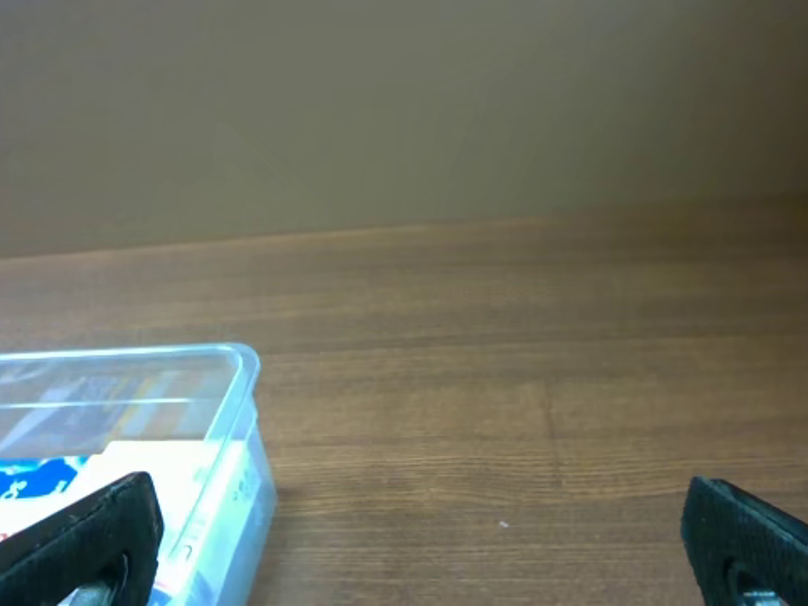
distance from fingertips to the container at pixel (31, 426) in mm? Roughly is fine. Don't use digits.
three hundred twenty-six millimetres

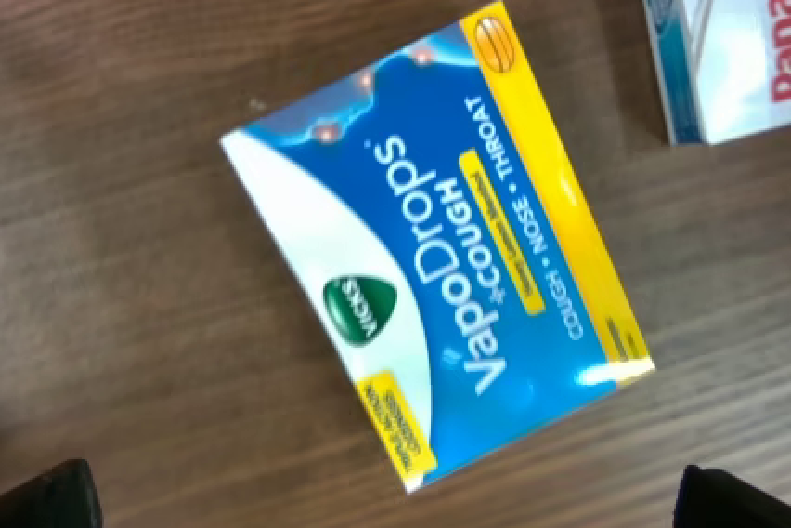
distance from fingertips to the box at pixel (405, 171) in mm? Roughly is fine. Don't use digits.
eighty-six millimetres

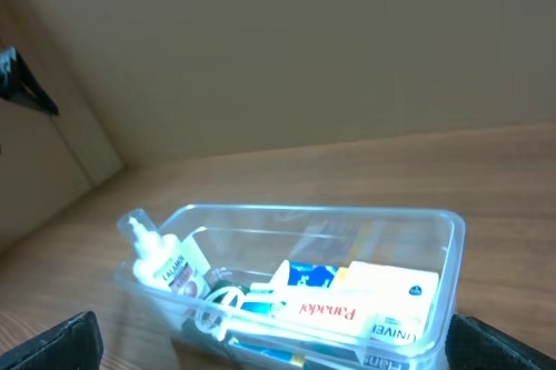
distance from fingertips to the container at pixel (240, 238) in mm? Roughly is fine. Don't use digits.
three hundred forty-four millimetres

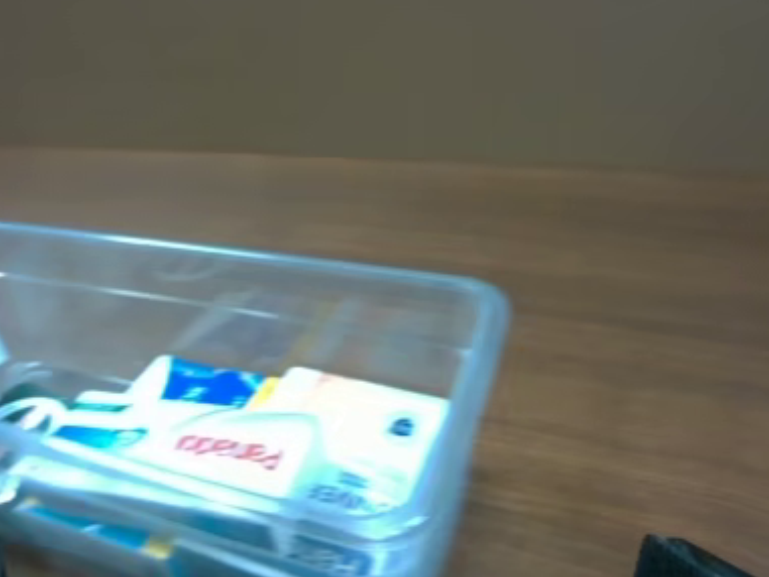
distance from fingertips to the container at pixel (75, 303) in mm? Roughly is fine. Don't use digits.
three hundred thirty-three millimetres

